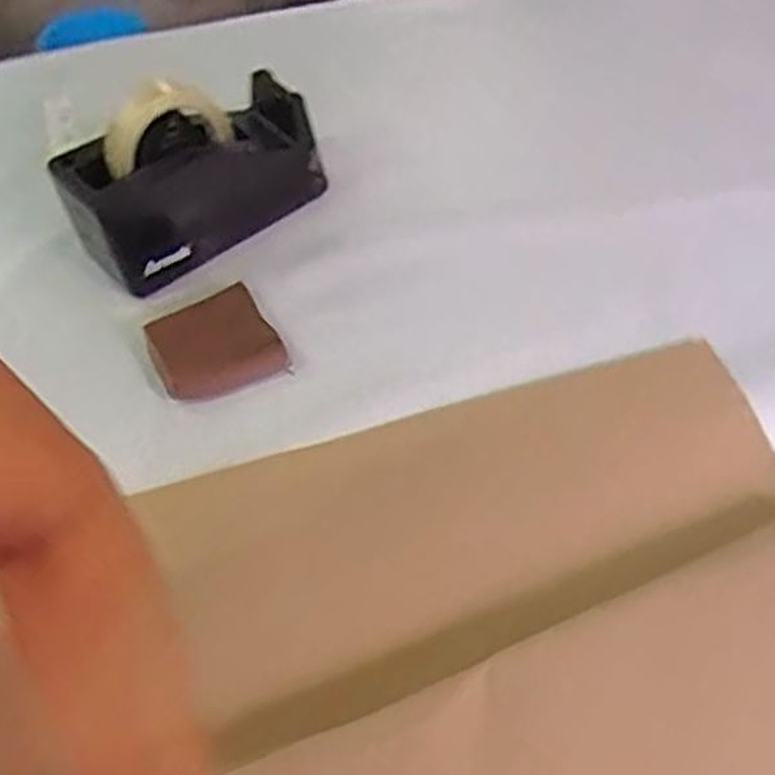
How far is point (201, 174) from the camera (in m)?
0.60
